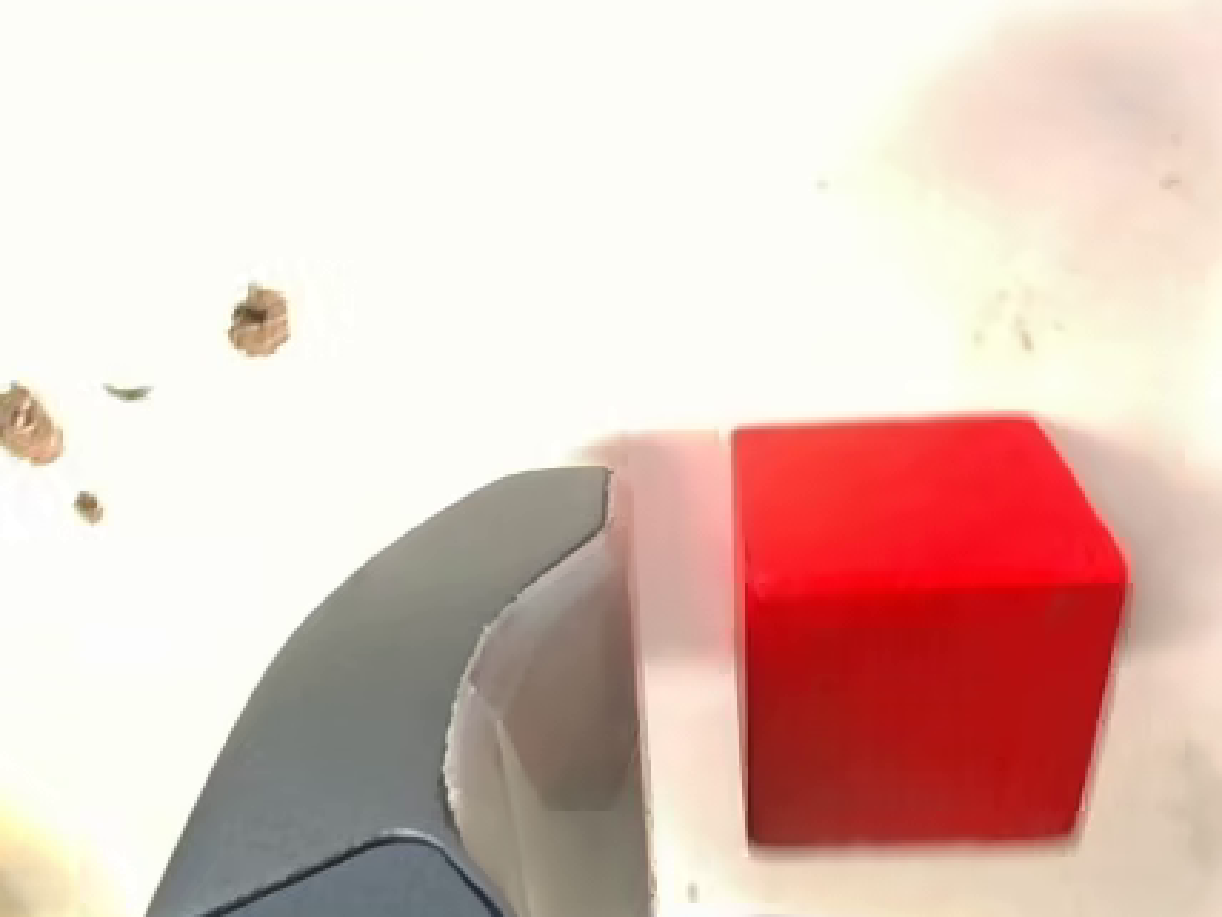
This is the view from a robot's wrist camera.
the red cube width estimate - 4 cm
the red cube depth from viewpoint - 11 cm
